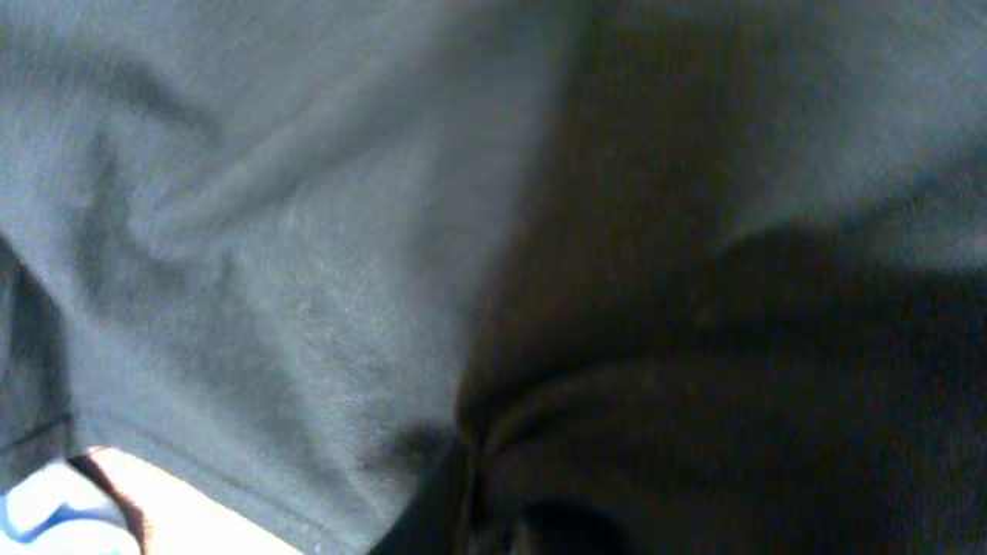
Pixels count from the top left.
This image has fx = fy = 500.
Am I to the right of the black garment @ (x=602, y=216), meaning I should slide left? nope
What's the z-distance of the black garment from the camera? 8.9 cm
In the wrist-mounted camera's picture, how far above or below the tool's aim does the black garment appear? up by 4.3 cm
